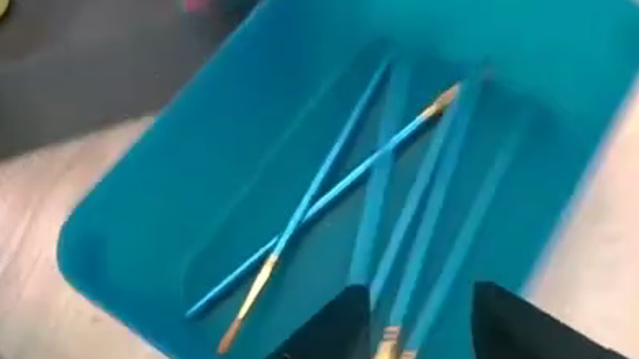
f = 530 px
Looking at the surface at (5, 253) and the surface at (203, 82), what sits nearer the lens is the surface at (203, 82).
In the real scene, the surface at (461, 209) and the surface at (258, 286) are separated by 9.0 centimeters, point to point.
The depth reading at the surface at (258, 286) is 21.5 centimeters.
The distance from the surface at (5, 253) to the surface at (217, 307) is 9.8 centimeters.
